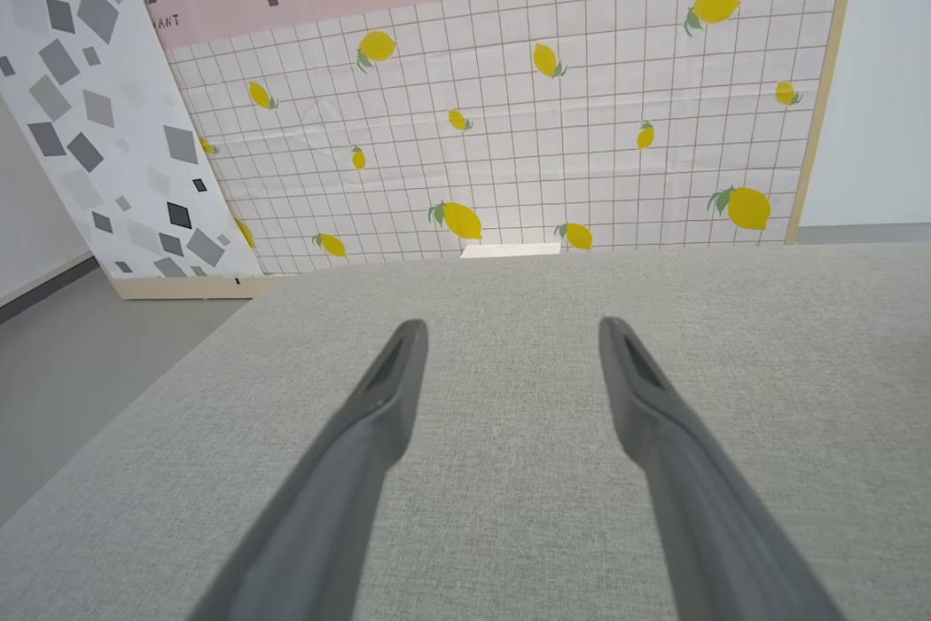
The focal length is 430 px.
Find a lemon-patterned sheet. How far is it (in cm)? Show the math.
Pixel: (431, 128)
Endpoints: (202, 146), (811, 109)
Span in pixels = √((811 - 202)² + (146 - 109)²) = 610 px
True span ≈ 126.7 cm
Distance from the camera = focal length · true span / span in pixels = 430 · 126.7 / 610 = 89.3 cm
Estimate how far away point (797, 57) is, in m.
0.709
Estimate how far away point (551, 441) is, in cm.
23.6
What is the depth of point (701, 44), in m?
0.725
